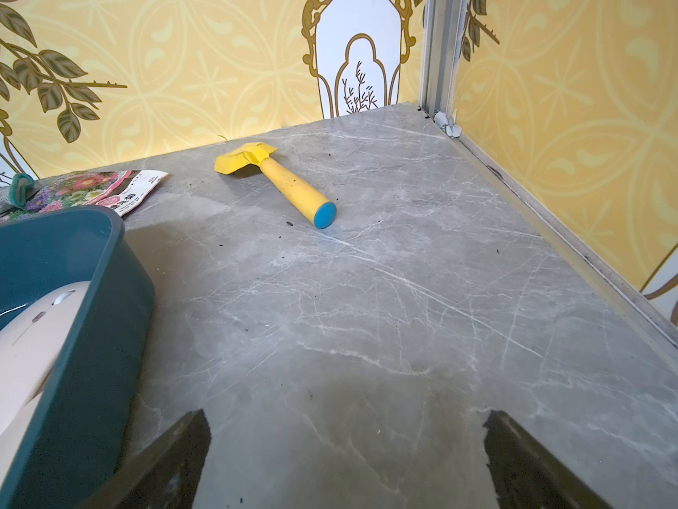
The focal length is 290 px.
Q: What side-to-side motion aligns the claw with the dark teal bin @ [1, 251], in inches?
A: I'd say 9.6 inches left.
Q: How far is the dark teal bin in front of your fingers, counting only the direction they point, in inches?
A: About 5.0 inches along the axis.
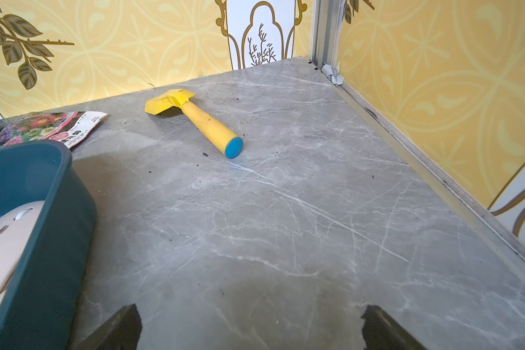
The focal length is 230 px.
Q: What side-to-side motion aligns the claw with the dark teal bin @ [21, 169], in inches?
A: I'd say 8.1 inches left.
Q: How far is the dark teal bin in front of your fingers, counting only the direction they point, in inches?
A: About 5.3 inches along the axis.
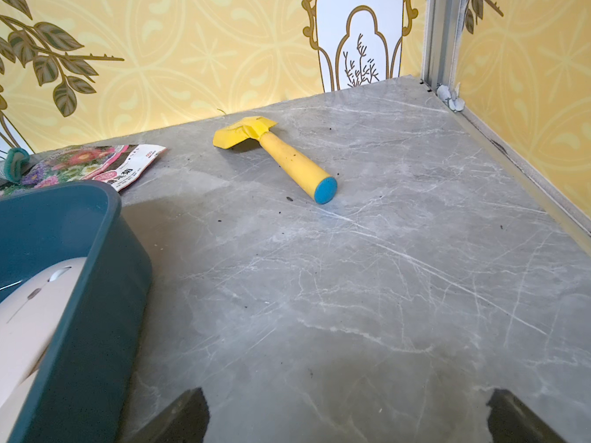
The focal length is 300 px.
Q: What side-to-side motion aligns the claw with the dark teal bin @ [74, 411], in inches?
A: I'd say 4.5 inches left.
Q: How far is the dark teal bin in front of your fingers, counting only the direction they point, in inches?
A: About 0.8 inches along the axis.
